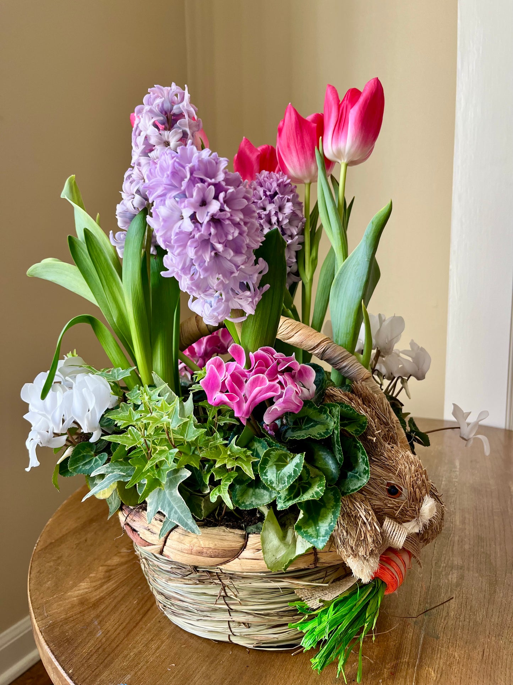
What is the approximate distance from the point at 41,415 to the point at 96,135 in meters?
1.00

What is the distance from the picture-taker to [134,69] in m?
1.38

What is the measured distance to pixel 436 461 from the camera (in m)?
0.96

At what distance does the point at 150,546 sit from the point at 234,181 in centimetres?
31

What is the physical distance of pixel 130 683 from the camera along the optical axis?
1.45 feet

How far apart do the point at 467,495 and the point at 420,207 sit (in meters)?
0.78

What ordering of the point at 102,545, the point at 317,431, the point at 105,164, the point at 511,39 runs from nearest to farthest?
the point at 317,431 < the point at 102,545 < the point at 511,39 < the point at 105,164

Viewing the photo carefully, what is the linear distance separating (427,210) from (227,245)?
110 centimetres

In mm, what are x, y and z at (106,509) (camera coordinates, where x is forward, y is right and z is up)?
(760, -215, -239)

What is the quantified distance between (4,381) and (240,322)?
0.81 m

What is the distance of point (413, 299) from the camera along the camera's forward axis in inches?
55.1

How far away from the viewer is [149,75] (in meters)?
1.44

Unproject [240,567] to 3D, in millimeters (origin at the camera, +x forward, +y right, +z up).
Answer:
(421, -13, -179)

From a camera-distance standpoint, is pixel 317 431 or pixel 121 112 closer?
pixel 317 431

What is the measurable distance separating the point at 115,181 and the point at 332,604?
119 centimetres

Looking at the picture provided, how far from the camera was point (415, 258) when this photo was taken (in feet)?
4.49

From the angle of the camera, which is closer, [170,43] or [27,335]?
[27,335]

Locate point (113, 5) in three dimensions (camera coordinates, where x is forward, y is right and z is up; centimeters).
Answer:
(130, -35, 83)

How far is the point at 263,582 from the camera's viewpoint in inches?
17.2

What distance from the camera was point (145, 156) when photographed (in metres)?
0.44

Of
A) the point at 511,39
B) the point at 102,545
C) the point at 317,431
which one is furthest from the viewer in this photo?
the point at 511,39

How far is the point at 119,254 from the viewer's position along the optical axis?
0.52 metres

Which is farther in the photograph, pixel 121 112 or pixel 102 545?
pixel 121 112
